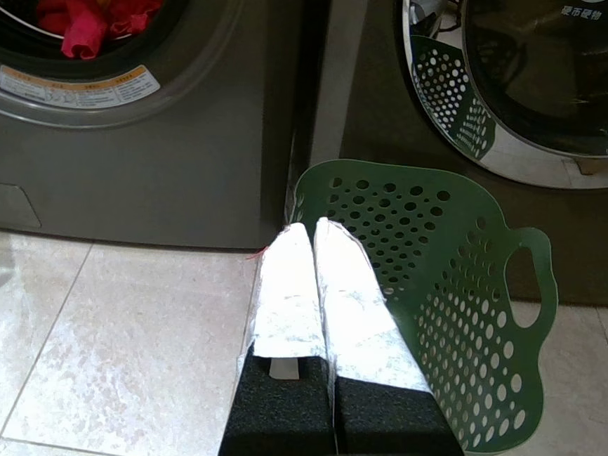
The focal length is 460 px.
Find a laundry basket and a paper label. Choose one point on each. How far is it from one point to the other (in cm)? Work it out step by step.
Laundry basket: pixel (423, 216), depth: about 69.7 cm
Paper label: pixel (105, 93), depth: about 64.5 cm
Difference in the image plane: about 49.9 cm
Depth difference = 69.7 - 64.5 = 5.2 cm
Straight-line distance = sqrt(difference in the image plane^2 + depth difference^2) = sqrt(49.9^2 + 5.2^2) = 50.2 cm
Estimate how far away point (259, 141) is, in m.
0.71
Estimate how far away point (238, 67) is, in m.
0.61
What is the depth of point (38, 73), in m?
0.66
